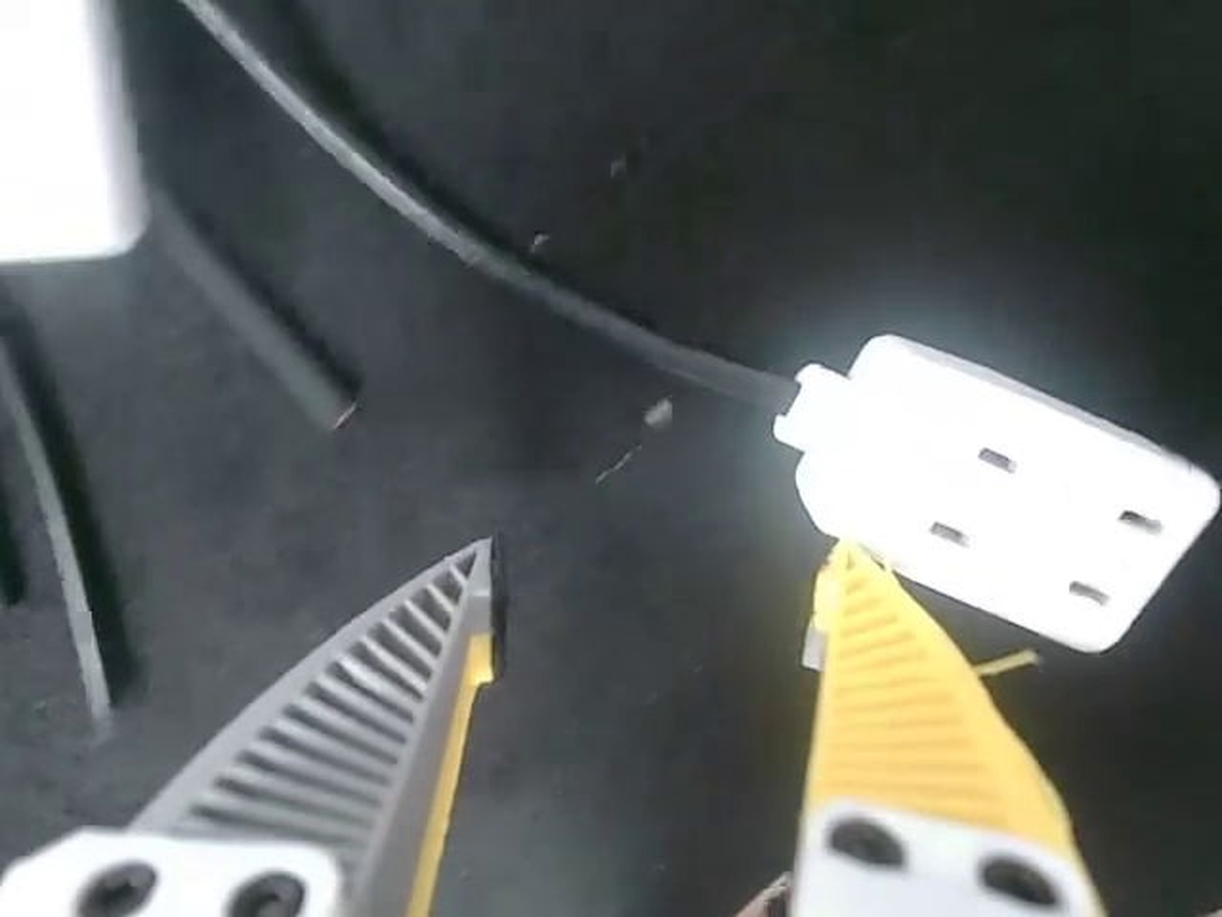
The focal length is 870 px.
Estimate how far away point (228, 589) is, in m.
0.148
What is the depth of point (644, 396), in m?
0.135
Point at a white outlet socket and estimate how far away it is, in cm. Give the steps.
Location: (993, 505)
Edge pixels: (793, 405), (1171, 572)
Size in pixels = sqrt((1171 - 793)**2 + (572 - 405)**2) = 413 px
Physical size ~ 5.8 cm
Distance from the camera = focal length * physical size / size in pixels = 870 * 5.8 / 413 = 12.2 cm
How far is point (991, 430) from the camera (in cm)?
12.2
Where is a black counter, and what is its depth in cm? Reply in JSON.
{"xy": [631, 115], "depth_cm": 12.2}
